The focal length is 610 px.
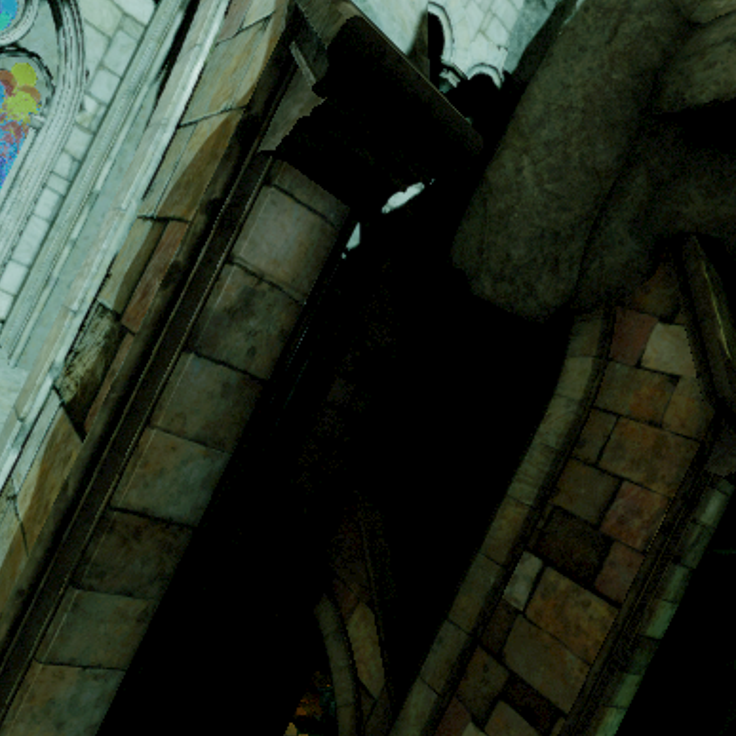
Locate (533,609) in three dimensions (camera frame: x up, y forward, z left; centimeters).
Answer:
(-291, 723, -198)

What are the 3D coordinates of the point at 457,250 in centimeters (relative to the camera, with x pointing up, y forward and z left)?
(167, 881, -128)

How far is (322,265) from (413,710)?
6.82 metres

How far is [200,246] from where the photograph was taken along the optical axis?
3028 millimetres

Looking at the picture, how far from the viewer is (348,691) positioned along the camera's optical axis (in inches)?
345

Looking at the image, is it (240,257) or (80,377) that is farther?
(80,377)

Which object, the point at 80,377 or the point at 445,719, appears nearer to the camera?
the point at 80,377

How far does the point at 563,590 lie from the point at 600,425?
6.68 feet

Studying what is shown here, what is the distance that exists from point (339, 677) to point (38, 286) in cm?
687

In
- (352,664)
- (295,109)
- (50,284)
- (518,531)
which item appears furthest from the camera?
(352,664)

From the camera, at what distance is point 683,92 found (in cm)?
753

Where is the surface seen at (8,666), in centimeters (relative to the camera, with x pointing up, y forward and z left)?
(-149, 293, 178)

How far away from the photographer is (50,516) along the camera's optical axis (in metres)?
2.93

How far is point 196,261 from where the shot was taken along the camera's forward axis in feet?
9.98

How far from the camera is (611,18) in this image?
804cm

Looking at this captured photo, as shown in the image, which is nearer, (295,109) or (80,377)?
(295,109)

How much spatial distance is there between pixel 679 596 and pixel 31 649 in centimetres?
638

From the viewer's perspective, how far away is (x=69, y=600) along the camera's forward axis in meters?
2.90

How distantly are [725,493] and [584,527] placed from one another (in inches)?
59.7

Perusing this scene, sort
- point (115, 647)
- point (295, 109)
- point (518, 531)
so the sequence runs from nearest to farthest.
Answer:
1. point (295, 109)
2. point (115, 647)
3. point (518, 531)

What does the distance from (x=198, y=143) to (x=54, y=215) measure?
4.60m

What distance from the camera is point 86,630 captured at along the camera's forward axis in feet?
9.70

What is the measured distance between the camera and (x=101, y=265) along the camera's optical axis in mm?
4137
